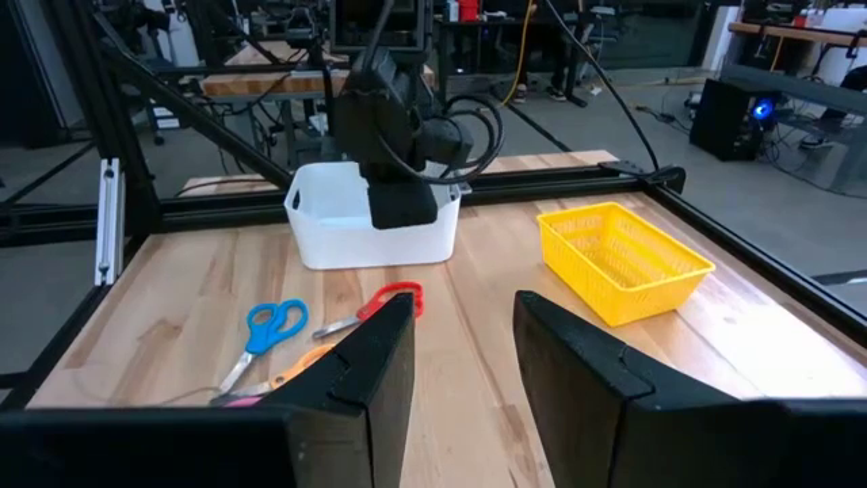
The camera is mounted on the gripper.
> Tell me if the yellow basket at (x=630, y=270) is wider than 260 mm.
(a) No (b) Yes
a
